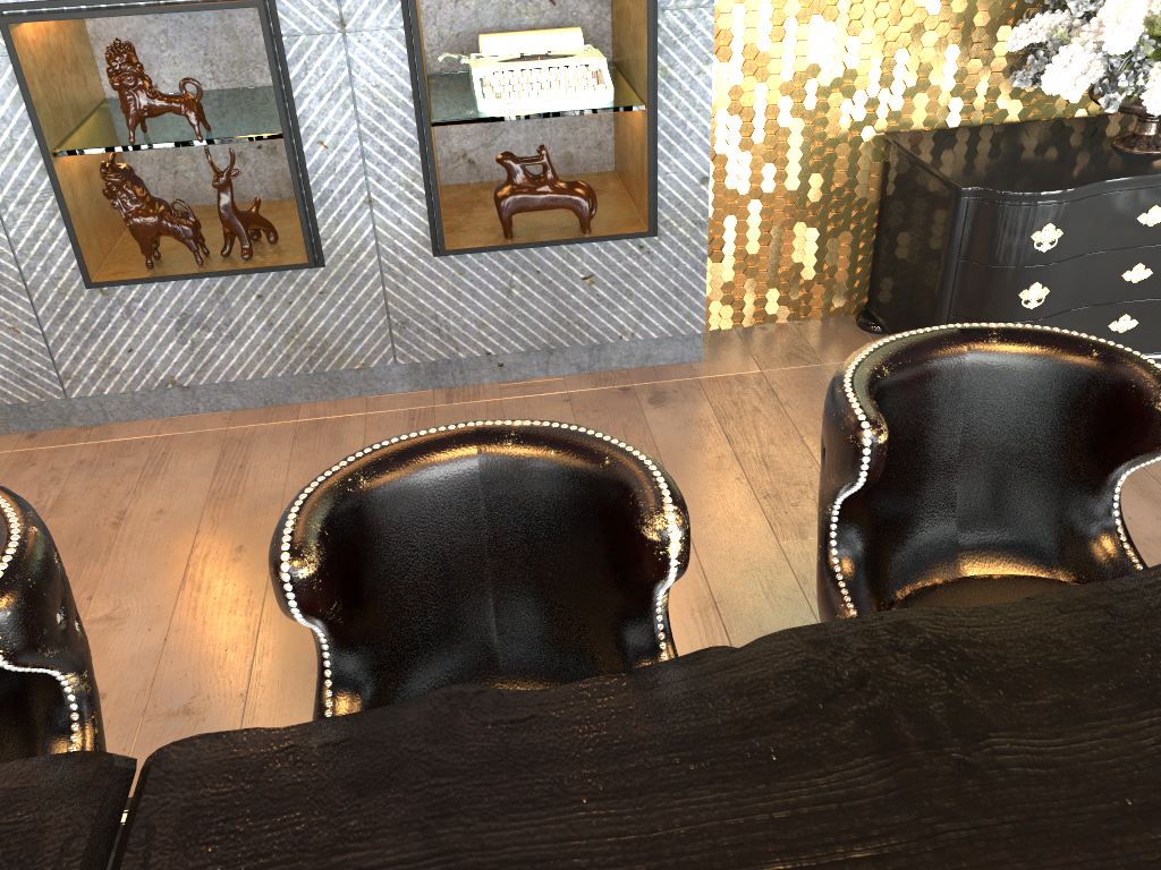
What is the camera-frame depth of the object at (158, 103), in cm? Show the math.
Edges: (129, 42), (129, 144)
True size parallel to the image plane ≈ 30.1 cm
Size in pixels = 144 - 42 = 102 px
Focal length ≈ 1010 px
Distance = focal length · true size / size in pixels = 1010 · 30.1 / 102 = 298.0 cm
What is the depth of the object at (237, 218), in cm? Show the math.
Edges: (230, 149), (247, 260)
True size parallel to the image plane ≈ 36.2 cm
Size in pixels = √((247 - 230)² + (260 - 149)²) = 112 px
Distance = focal length · true size / size in pixels = 1010 · 36.2 / 112 = 326.4 cm
